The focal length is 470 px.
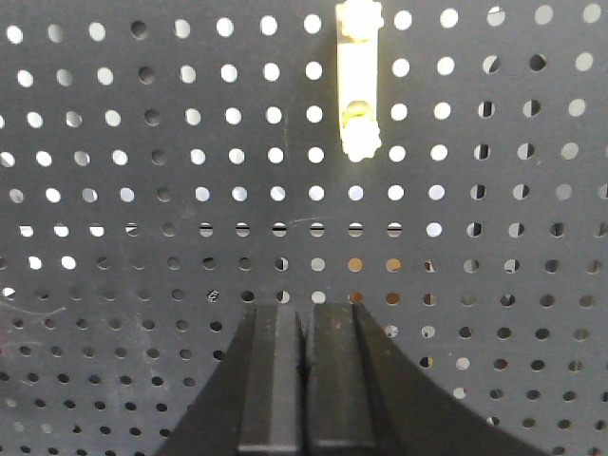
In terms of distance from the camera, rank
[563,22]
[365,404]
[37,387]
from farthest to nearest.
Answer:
[37,387] > [563,22] > [365,404]

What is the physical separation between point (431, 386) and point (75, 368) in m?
0.207

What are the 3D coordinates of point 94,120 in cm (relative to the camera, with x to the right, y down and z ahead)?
(-8.4, -3.7, 19.1)

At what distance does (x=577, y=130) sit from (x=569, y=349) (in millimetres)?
95

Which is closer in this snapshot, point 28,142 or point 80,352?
point 28,142

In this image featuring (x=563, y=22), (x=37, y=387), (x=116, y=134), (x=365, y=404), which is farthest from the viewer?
(x=37, y=387)

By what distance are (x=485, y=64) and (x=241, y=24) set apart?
0.298ft

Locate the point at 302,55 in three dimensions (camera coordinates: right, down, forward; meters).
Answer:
(0.000, -0.059, 0.177)

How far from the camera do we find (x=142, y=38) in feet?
0.589

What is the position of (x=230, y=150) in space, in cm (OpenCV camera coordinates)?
(-2.9, -2.5, 19.0)

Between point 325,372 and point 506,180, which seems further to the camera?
point 506,180

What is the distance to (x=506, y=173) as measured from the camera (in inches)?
7.24

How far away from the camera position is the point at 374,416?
7.5cm

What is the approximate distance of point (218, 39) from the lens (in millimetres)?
178

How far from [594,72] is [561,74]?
1.1cm

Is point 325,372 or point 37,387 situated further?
point 37,387

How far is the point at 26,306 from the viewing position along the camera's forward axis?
0.725 feet

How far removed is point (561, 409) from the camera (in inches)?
8.46

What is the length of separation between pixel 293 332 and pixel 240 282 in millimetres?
112

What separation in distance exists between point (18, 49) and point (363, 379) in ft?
0.600

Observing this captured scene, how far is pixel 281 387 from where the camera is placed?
8.2cm

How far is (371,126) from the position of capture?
16.6 centimetres

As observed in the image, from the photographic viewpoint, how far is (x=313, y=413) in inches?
3.01
